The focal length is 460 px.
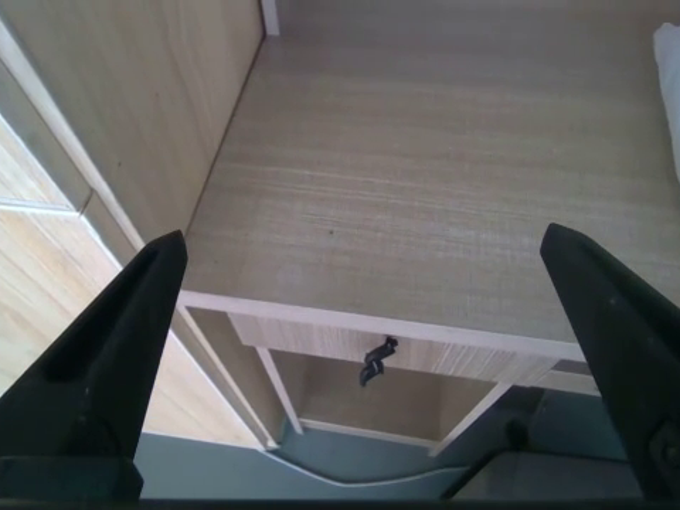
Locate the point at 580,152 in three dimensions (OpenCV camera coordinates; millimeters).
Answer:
(202, -87, 400)

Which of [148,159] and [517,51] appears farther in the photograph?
[517,51]

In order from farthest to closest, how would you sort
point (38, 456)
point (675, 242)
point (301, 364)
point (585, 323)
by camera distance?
point (301, 364)
point (675, 242)
point (585, 323)
point (38, 456)

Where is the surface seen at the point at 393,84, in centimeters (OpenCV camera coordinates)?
(5.0, -16.3, 44.6)

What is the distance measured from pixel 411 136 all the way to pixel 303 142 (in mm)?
95

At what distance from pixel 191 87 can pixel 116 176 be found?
0.114 m

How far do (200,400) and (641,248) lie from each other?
480mm

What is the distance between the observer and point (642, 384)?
0.295 feet

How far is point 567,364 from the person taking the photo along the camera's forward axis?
391mm

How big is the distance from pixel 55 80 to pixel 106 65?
41mm

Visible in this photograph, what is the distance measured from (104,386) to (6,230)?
9.45 inches

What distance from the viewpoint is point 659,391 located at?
85 mm

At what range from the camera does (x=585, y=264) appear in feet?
0.360

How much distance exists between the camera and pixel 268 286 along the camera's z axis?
1.093 ft

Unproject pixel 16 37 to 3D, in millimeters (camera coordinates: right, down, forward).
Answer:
(-126, -85, 173)

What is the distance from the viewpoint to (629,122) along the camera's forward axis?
1.375 feet

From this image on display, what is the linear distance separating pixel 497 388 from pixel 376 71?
0.351 metres

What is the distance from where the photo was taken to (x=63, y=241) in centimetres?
26.3

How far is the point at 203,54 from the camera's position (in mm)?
346

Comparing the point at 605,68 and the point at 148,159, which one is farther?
the point at 605,68

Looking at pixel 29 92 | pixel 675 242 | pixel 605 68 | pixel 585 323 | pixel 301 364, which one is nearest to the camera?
pixel 585 323

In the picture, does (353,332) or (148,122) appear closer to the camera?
(148,122)

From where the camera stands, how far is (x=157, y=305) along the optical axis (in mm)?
107
